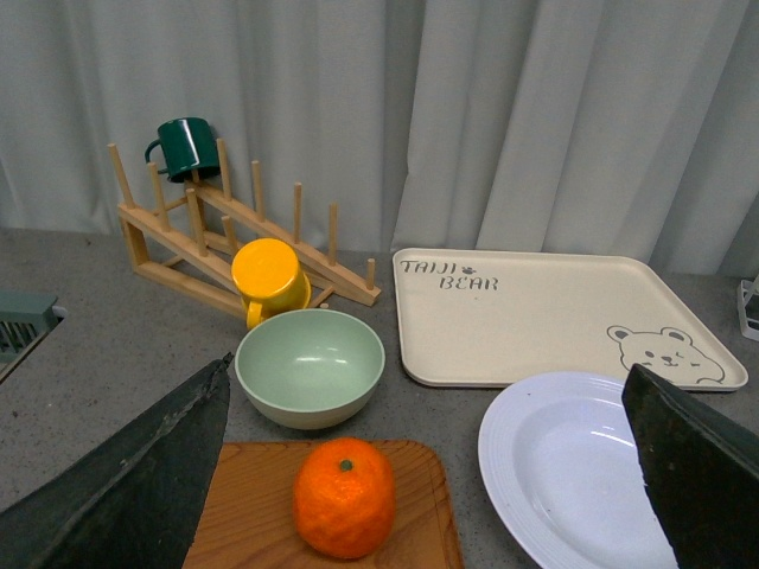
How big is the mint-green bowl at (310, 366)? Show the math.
Real size ≈ 13.3 cm
Opposite edges: (245, 390), (381, 344)
Apparent size = √((381 - 245)² + (390 - 344)²) = 144 px
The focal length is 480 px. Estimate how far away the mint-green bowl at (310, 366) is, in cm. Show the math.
Distance = focal length × real size / apparent size = 480 × 13.3 / 144 = 44.3 cm
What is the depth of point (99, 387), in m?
0.469
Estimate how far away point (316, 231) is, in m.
0.706
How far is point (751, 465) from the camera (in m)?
0.069
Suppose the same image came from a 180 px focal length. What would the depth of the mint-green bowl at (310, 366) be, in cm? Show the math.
Distance = focal length × real size / apparent size = 180 × 13.3 / 144 = 16.6 cm
